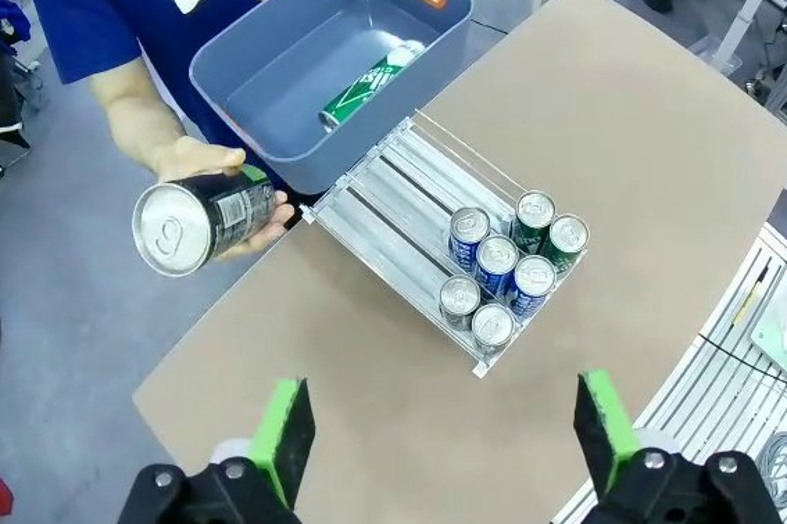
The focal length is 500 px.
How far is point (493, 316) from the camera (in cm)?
59.9
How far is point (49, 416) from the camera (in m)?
1.461
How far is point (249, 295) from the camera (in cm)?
75.0
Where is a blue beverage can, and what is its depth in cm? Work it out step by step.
Position in the image: (496, 252)
Edge pixels: (476, 257), (513, 270)
Size in the image = √((513 - 476)² + (270 - 257)²) = 39 px
True size ≈ 4.7 cm
Depth = focal length · true size / size in the image = 500 · 4.7 / 39 = 60.3 cm
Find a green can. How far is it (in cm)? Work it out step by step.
Position in the image: (564, 246)
Edge pixels: (551, 227), (580, 256)
Size in the image = √((580 - 551)² + (256 - 227)²) = 41 px
True size ≈ 5.1 cm
Depth = focal length · true size / size in the image = 500 · 5.1 / 41 = 62.2 cm
